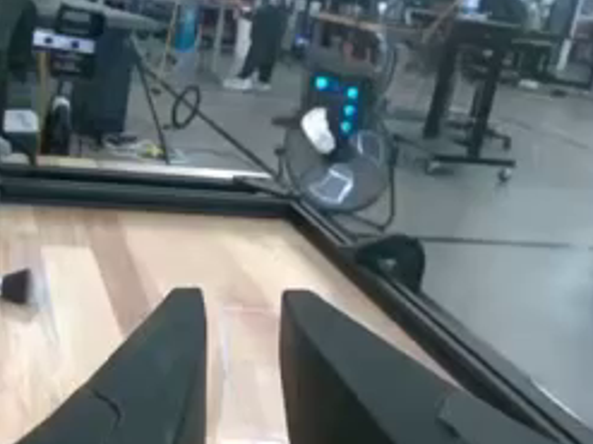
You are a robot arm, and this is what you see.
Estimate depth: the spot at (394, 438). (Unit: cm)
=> 6.9 centimetres.
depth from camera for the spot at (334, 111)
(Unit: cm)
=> Roughly 364.3 centimetres from the viewpoint.
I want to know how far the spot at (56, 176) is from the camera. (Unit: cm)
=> Estimated at 77.1 centimetres.
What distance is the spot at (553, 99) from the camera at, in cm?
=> The spot at (553, 99) sits about 567.1 centimetres away.
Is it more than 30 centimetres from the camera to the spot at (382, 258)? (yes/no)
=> yes
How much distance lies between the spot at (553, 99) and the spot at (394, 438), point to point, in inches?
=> I'd say 233.2 inches.
